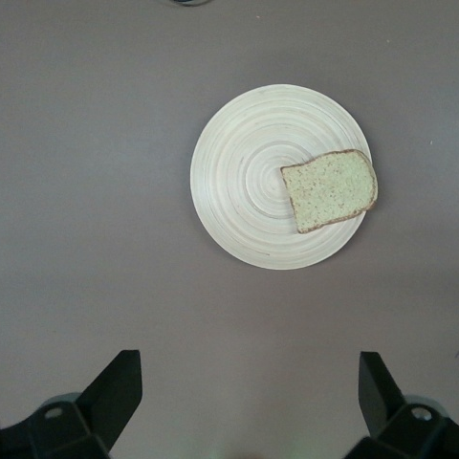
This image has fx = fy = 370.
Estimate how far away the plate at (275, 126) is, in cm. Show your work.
Actual size ~ 30.9 cm
Edge pixels: (268, 268), (289, 85)
Size in the image = sqrt((289 - 268)**2 + (268 - 85)**2) = 184 px
Distance from the camera = focal length * actual size / size in the image = 370 * 30.9 / 184 = 62.1 cm
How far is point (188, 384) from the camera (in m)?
0.710
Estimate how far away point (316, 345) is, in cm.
68.1
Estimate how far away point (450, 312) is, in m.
0.651
